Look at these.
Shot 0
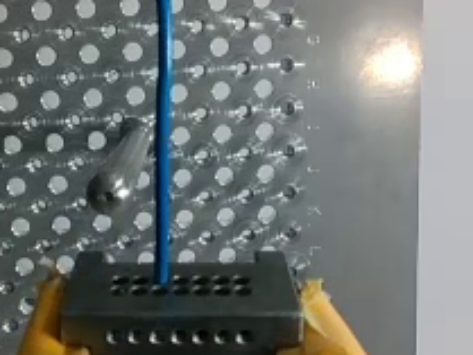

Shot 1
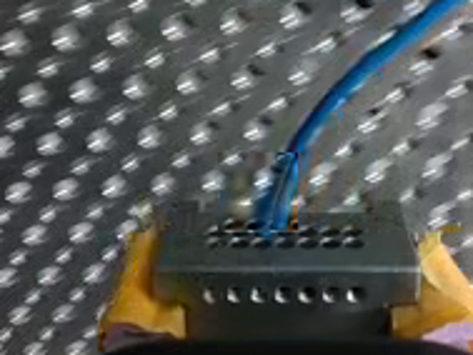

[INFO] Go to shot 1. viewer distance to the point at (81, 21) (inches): 10.1
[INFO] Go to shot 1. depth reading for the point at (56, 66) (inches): 10.5
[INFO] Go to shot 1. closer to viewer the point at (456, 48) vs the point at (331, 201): point at (456, 48)
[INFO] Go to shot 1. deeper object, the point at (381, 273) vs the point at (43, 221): point at (43, 221)
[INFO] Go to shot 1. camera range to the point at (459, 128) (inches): 9.8
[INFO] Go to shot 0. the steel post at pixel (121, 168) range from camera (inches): 6.9
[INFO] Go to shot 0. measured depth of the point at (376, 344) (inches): 13.7
